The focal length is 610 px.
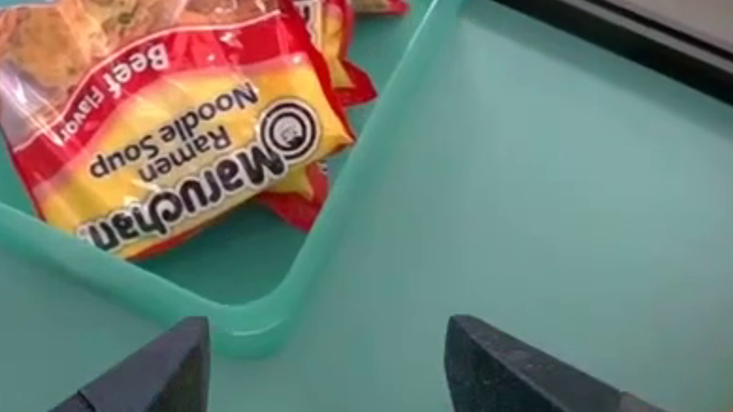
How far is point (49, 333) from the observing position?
22.6 cm

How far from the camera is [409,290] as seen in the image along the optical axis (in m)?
0.249

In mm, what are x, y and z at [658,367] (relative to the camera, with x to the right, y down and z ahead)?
(107, 60, 238)

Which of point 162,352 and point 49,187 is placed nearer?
point 162,352

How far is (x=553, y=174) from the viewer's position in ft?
0.940

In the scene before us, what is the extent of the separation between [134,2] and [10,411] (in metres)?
0.157

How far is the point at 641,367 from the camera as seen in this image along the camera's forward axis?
0.778 feet

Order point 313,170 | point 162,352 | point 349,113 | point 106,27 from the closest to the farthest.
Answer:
point 162,352, point 106,27, point 313,170, point 349,113

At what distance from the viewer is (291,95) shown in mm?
222

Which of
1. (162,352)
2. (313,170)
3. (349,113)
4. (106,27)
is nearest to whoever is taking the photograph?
(162,352)

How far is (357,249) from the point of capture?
0.259 metres

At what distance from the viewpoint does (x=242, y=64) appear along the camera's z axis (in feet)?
0.723

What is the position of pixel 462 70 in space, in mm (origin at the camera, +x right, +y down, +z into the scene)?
(46, -67, 320)

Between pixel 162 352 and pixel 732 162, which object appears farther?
pixel 732 162

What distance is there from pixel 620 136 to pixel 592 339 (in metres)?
0.105

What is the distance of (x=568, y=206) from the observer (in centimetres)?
27.7

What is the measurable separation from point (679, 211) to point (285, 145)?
17.2 centimetres

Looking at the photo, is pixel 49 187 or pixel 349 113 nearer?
pixel 49 187

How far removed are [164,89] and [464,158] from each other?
13.8cm

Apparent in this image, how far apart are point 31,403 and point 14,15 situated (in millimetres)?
144

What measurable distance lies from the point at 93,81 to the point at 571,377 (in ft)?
0.638

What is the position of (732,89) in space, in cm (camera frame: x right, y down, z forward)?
(16.6, -5.3, 30.9)

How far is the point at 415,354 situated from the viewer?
23.5 cm
